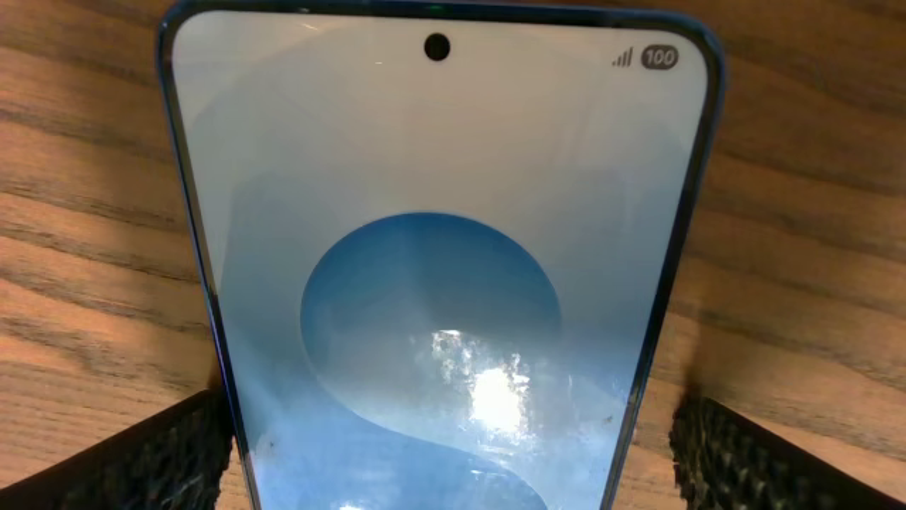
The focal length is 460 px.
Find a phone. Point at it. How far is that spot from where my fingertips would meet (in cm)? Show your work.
Where the fingertips would meet: pixel (451, 418), depth ≈ 9.5 cm
Phone: pixel (442, 153), depth ≈ 6.9 cm
Ahead = object depth - fingertip depth = 6.9 - 9.5 = -2.6 cm
Right of the fingertips ≈ -0.1 cm
Down from the fingertips ≈ -4.9 cm
Straight-line distance = √(ahead² + right² + down²) = √((-2.6)² + (-0.1)² + (-4.9)²) = 5.5 cm
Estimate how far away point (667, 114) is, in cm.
6.8
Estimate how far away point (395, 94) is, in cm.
6.6
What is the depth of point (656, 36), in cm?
6.4
